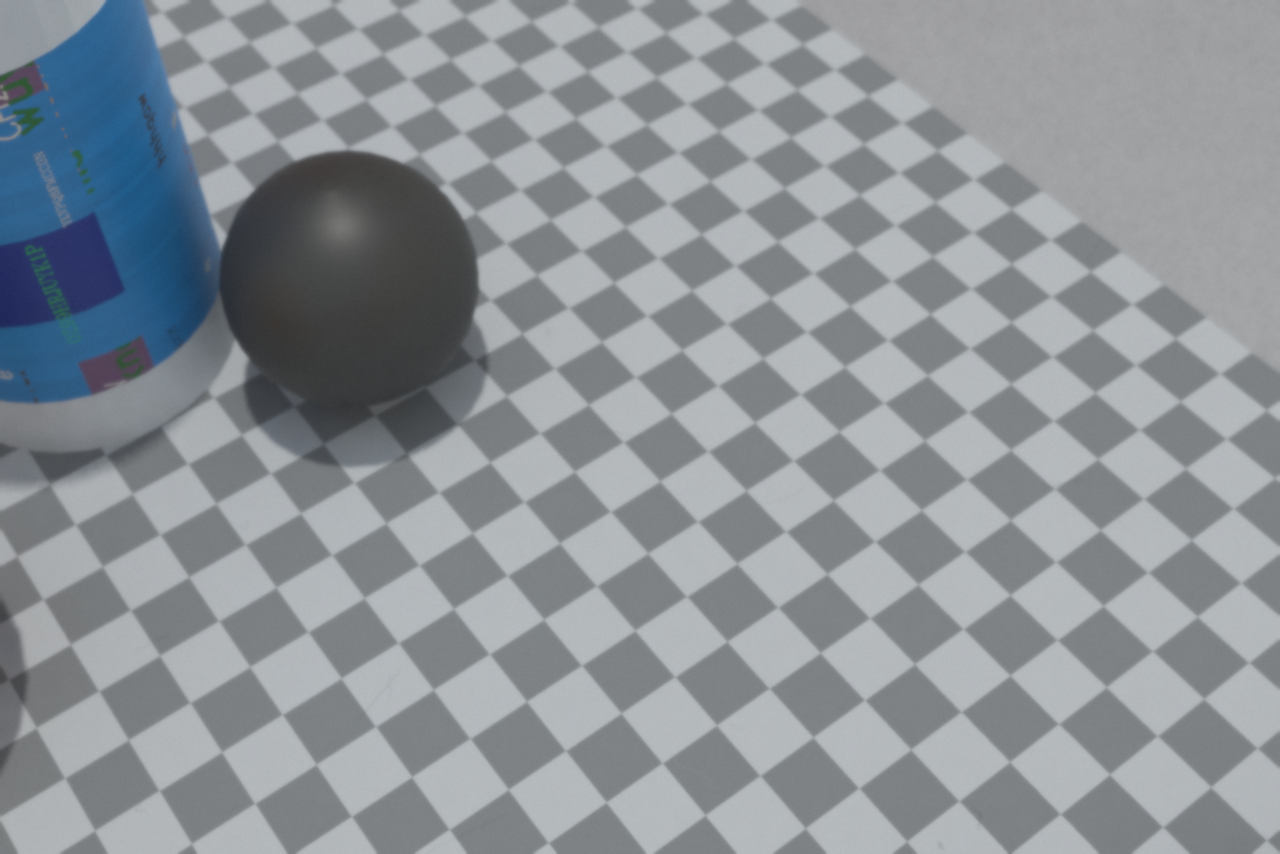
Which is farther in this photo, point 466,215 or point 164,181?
point 466,215

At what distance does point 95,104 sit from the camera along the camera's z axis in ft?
0.83

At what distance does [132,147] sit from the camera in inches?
10.42

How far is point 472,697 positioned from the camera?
0.887 feet

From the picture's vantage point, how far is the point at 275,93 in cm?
36.5

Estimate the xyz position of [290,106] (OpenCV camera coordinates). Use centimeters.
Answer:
(-7.9, -7.3, 36.2)

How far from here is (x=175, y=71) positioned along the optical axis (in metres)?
0.37

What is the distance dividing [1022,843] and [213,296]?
176 mm

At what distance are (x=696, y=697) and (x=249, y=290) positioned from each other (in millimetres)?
104

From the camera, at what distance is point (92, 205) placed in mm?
263

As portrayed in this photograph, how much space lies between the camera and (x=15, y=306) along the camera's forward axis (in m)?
0.27

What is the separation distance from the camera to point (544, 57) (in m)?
0.37

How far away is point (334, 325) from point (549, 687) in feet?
0.24

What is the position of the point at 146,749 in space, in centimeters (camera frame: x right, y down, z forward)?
(-8.2, 5.3, 26.5)

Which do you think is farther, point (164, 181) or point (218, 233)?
point (218, 233)

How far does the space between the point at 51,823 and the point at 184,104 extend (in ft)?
0.57

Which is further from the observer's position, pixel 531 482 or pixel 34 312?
pixel 531 482
